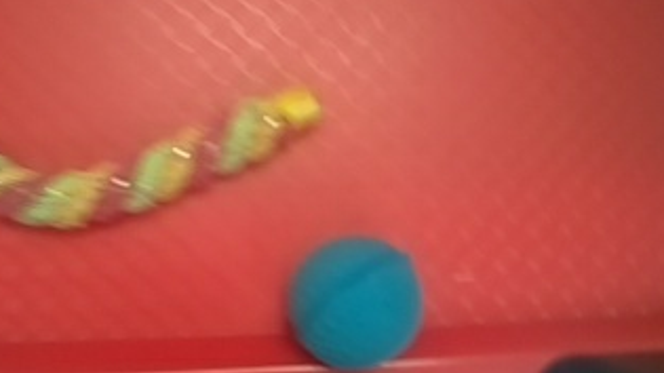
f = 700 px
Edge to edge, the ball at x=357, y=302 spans 4 cm.
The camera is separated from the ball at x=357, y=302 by 19 cm.
